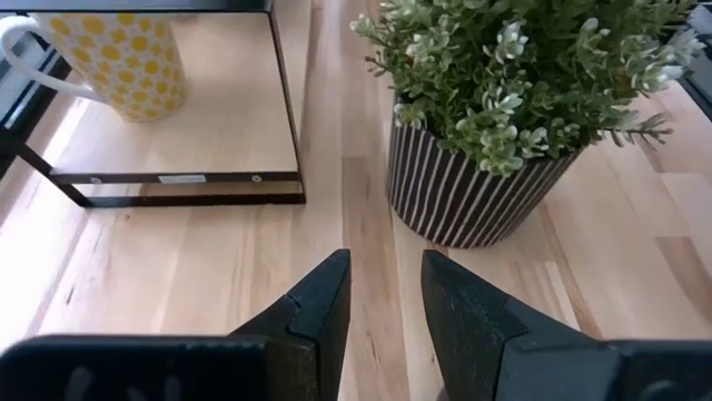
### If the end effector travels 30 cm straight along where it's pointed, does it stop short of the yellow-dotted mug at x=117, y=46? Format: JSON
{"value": false}

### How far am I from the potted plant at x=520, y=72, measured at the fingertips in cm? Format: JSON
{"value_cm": 12.1}

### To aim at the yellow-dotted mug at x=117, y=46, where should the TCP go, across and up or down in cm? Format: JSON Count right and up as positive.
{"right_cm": -18.5, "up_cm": 7.4}

